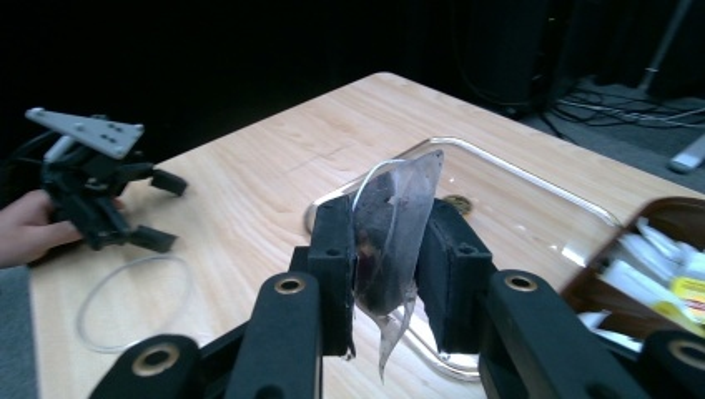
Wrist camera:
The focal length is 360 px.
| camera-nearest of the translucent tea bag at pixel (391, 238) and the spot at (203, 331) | the translucent tea bag at pixel (391, 238) |
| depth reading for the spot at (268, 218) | 40.9 centimeters |
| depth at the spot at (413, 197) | 9.0 centimeters |
